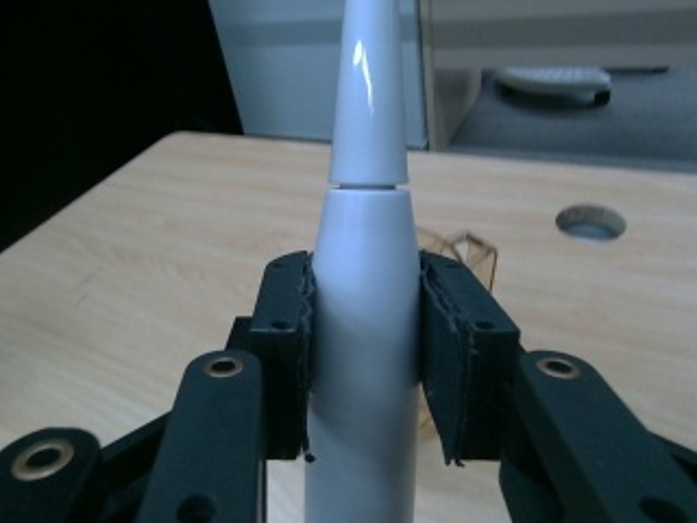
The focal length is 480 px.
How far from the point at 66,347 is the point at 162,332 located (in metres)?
0.08

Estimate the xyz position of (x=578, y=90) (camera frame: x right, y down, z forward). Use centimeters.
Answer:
(76.1, -56.9, 161.2)

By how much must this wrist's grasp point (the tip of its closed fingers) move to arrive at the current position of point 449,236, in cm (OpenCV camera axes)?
(8.1, -2.7, 28.5)

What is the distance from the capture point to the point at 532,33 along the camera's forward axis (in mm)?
1206

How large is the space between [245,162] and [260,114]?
1.23 m

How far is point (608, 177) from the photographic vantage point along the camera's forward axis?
0.43m

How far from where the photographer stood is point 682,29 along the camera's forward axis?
1078mm

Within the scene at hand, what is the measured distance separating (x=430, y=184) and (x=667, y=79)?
1.68 meters

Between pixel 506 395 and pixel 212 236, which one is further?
pixel 212 236

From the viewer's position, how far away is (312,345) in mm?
96

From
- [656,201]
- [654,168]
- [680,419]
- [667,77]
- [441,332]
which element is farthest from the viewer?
[667,77]

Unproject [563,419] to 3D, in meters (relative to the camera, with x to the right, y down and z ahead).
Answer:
(0.027, 0.020, 0.060)

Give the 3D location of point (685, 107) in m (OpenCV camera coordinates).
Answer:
(1.048, -0.480, 1.532)

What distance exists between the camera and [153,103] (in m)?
1.53

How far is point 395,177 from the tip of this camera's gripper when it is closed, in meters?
0.03

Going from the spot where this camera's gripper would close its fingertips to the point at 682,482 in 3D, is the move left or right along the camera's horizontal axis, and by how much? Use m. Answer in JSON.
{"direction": "right", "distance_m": 0.033}

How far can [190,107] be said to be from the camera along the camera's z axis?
156.5 centimetres

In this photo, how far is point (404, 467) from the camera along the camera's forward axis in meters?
0.10

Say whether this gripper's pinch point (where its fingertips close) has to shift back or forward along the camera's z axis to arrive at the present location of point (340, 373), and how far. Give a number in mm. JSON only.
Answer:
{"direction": "back", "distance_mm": 20}

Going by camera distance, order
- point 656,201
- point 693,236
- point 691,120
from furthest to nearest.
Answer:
point 691,120, point 656,201, point 693,236

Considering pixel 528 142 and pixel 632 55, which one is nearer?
pixel 632 55

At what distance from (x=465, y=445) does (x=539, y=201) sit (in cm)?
37.7

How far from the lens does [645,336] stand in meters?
0.30

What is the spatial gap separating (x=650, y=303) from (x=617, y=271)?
3.4cm

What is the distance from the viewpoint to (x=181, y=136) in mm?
665

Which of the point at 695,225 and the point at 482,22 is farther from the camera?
the point at 482,22

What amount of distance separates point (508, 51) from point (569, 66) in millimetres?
155
